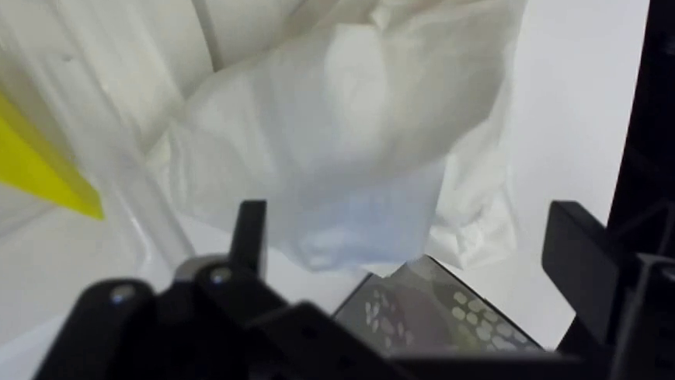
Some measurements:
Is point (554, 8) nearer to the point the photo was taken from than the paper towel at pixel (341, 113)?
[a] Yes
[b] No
[b]
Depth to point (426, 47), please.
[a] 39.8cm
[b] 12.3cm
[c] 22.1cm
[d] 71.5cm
[c]
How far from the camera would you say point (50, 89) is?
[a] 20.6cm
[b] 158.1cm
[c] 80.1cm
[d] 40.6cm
[a]
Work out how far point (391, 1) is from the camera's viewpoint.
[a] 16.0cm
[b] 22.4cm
[b]
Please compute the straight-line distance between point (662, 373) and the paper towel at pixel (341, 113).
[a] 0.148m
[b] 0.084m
[a]
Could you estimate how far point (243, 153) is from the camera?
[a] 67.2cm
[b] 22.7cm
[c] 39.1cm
[b]
